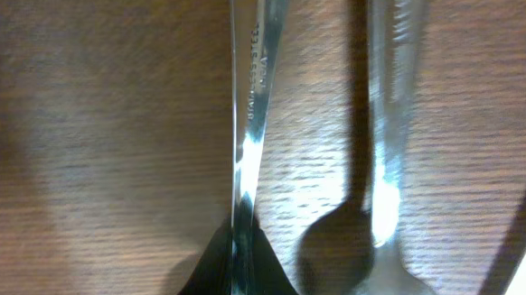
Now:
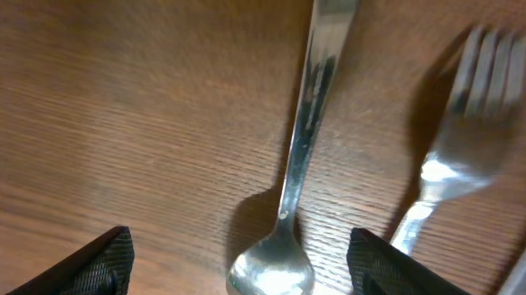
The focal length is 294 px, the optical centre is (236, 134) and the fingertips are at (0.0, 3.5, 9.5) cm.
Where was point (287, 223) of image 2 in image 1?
[387, 251]
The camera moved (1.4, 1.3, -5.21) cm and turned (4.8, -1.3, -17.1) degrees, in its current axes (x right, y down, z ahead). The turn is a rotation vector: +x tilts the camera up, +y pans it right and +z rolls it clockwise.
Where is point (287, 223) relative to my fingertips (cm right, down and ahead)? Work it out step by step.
Match in image 1: (387, 251)
Lens distortion: small
With the camera's turn undone = (387, 251) rotated by (-4.8, 1.3, 17.1) degrees = (355, 325)
Parallax in y = 325 − 223 = 102 px
Pixels from centre = 325 − 134 = 191 px
Depth = (focal length × move down − pixels from centre × move ahead) / parallax = (294 × 1.3 − 191 × (-5.21)) / 102 = (382.2 − (-995.11)) / 102 = 1377.31 / 102 = 13.5 cm
Right of the camera = (x − centre x) × depth / focal length = (287 − 236) × 13.5 / 294 = 2.3 cm
Down from the camera = (y − centre y) × depth / focal length = (223 − 134) × 13.5 / 294 = 4.1 cm
Offset = (right, down, depth) − fingertips = (2.3, 4.1, 13.5) − (0.0, 3.5, 9.5) = (2.3, 0.6, 4.0) cm
Between the fingers? no
